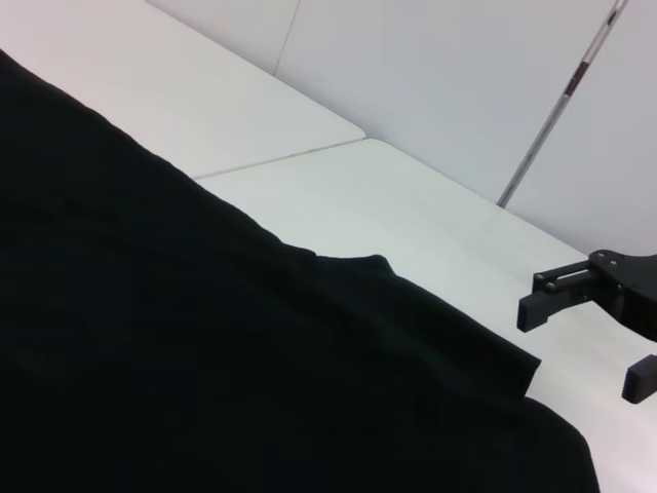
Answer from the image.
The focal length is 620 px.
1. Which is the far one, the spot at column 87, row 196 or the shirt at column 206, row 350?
That's the spot at column 87, row 196.
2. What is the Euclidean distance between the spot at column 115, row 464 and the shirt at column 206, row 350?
I'd say 9.4 centimeters.
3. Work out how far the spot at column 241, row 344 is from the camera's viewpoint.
About 37.7 centimeters.
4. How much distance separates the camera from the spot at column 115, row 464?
Roughly 27.8 centimeters.
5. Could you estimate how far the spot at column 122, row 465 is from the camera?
Depth: 27.8 centimeters.
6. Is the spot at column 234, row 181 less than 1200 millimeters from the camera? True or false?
true
